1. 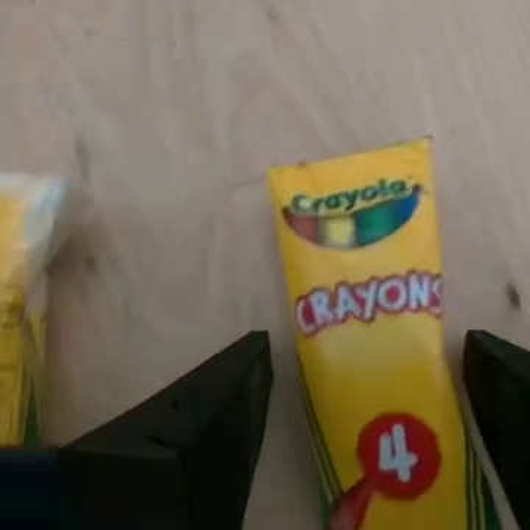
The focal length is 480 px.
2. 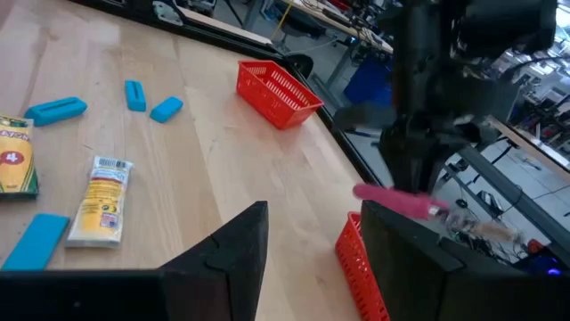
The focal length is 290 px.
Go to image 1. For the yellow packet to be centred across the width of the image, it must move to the left.
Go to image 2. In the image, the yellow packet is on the left.
